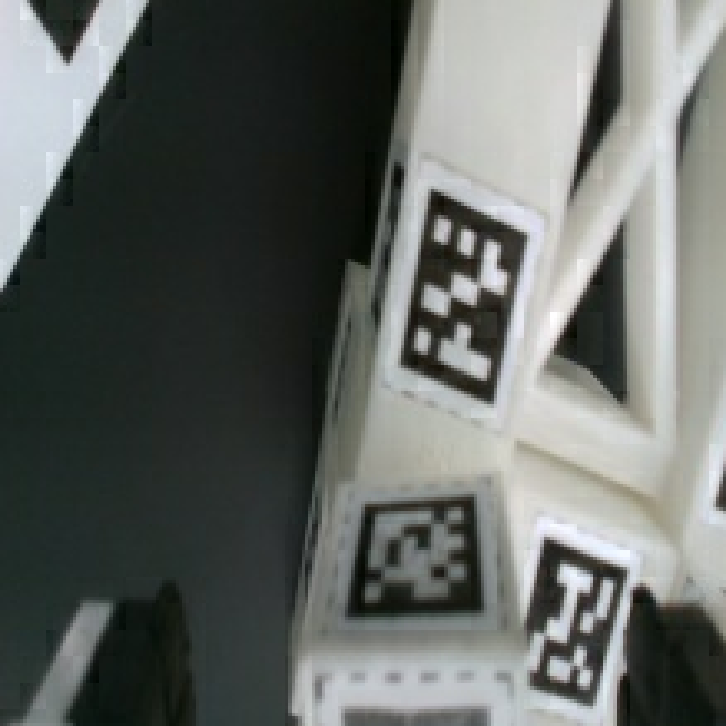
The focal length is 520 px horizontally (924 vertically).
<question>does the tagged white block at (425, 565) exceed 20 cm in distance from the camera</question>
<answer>No.</answer>
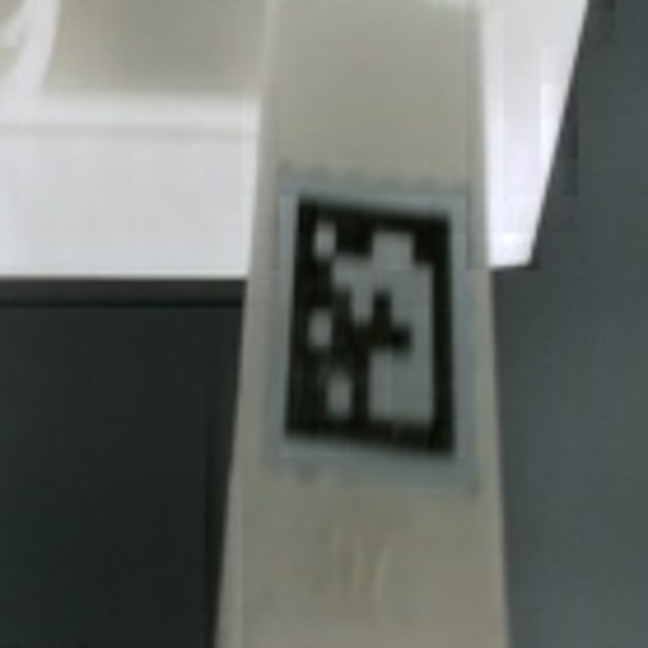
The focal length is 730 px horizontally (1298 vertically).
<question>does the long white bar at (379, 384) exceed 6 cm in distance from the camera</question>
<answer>Yes.</answer>
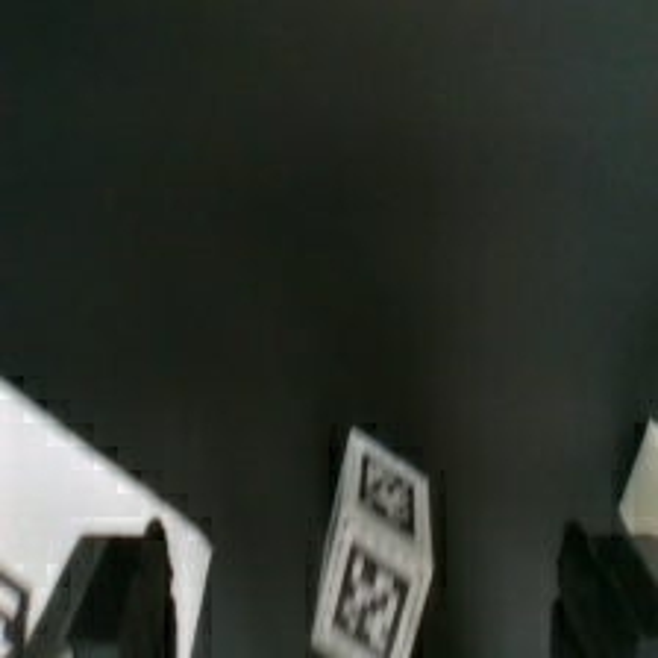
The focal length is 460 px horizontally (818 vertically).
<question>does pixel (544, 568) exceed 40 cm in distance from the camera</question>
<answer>No.</answer>
